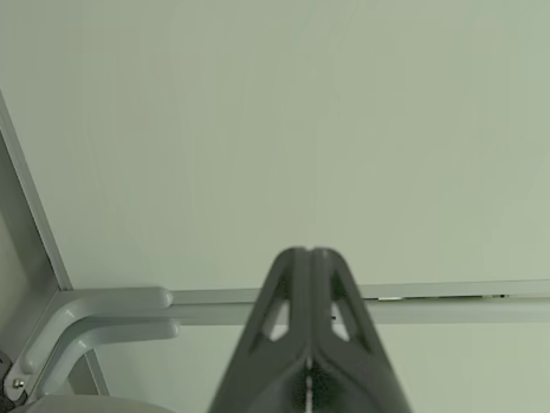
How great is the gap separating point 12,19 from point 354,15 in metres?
0.41

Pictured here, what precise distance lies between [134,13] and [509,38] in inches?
17.38

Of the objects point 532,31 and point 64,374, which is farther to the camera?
point 64,374

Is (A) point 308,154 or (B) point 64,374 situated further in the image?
(B) point 64,374

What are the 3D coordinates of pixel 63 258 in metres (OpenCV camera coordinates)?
(-0.326, 0.081, 0.899)

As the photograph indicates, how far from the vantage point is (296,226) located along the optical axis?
0.84 m

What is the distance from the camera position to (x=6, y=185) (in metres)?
0.89

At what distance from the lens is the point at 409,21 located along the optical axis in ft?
2.22

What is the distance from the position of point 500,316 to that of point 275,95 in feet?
1.64

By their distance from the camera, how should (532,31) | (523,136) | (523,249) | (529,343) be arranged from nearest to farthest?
1. (532,31)
2. (523,136)
3. (523,249)
4. (529,343)

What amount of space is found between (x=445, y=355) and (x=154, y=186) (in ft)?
1.79

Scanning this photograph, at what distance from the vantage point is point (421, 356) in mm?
952

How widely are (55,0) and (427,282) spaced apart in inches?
25.03

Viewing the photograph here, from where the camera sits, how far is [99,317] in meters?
0.95

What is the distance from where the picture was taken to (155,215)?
0.85 metres

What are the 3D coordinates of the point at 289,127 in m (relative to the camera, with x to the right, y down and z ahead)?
(0.020, -0.103, 0.759)

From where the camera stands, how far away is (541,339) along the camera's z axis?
3.001 ft

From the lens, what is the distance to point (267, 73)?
72.4 cm

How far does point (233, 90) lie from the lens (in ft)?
2.42

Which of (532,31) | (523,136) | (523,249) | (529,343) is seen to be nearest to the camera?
(532,31)

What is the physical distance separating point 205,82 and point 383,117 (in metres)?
0.23

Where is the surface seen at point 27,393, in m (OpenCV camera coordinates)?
(-0.350, 0.266, 0.812)
